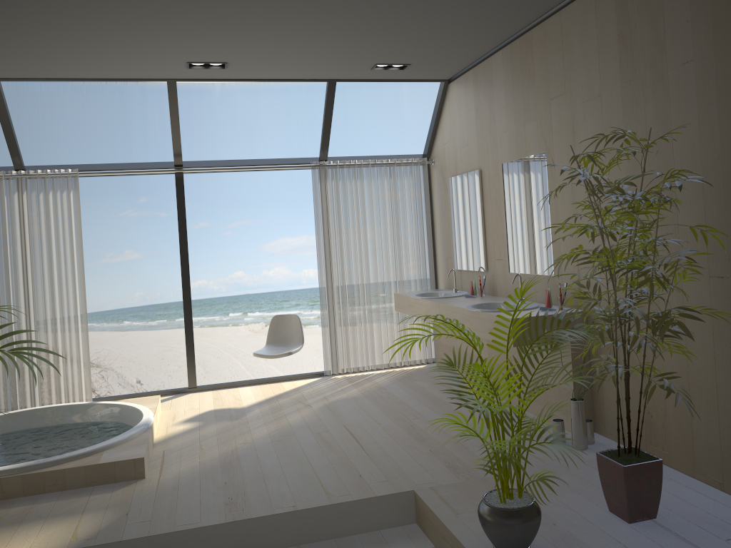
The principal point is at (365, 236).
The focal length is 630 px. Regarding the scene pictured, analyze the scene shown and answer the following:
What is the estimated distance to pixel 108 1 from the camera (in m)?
3.58

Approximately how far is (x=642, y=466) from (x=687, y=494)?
49cm

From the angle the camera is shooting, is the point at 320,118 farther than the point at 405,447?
Yes

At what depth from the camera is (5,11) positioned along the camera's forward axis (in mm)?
3622

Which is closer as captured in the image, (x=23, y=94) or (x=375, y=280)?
(x=375, y=280)

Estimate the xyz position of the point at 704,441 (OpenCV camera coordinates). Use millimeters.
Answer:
(1678, 1017, 3131)

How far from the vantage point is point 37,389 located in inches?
216

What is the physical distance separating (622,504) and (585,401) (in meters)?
1.25

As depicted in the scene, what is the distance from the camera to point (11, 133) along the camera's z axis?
208 inches

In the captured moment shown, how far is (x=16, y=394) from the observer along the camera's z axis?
5.38 m

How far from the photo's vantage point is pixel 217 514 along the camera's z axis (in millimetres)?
3140

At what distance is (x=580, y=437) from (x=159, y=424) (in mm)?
3069

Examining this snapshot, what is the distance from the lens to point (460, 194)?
18.9 ft

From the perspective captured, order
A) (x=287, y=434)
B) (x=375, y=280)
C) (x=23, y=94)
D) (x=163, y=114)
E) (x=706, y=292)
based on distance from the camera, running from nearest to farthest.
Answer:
(x=706, y=292) → (x=287, y=434) → (x=375, y=280) → (x=23, y=94) → (x=163, y=114)

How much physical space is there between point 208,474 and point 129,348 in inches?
493

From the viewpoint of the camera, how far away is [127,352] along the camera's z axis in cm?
1520

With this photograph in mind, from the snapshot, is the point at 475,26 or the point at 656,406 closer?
the point at 656,406

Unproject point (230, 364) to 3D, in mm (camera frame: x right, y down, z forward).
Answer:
(-3408, 3266, 16006)

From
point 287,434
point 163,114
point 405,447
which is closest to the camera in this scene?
point 405,447

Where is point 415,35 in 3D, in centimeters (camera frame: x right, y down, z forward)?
(36, -144, 453)

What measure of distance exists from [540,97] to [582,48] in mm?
555

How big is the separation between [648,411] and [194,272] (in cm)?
1364

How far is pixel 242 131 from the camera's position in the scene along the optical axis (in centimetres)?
1617
